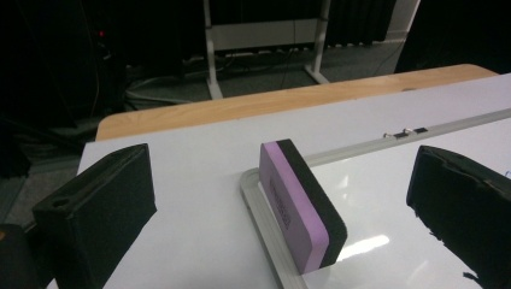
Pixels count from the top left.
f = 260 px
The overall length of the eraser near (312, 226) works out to 10.7 centimetres.
